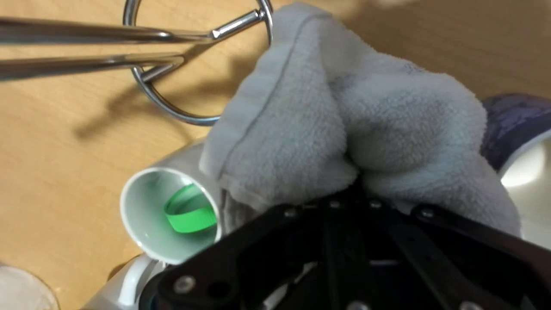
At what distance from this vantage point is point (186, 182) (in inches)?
11.46

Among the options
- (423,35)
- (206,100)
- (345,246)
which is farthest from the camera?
(206,100)

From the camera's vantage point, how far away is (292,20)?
0.125 m

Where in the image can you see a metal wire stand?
(107,35)

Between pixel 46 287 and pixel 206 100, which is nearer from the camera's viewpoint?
pixel 206 100

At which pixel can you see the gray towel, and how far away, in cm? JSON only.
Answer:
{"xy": [387, 124], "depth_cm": 11.6}

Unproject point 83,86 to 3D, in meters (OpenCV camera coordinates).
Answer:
(-0.184, -0.066, 0.300)

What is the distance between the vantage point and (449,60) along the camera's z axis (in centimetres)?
22.7

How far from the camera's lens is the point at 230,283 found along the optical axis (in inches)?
3.41

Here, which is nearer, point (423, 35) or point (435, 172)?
point (435, 172)

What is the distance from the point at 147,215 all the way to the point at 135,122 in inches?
4.02

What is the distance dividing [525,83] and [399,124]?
0.172 metres

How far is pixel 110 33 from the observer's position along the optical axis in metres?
0.143

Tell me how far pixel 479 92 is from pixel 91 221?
1.296 ft

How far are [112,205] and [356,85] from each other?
310mm

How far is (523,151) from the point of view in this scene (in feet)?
0.497

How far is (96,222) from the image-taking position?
1.157 ft

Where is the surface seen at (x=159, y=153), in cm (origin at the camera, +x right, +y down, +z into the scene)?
(-11.4, -0.2, 30.5)

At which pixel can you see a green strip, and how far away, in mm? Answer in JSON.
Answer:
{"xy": [192, 221], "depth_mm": 242}

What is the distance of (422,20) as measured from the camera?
222 mm
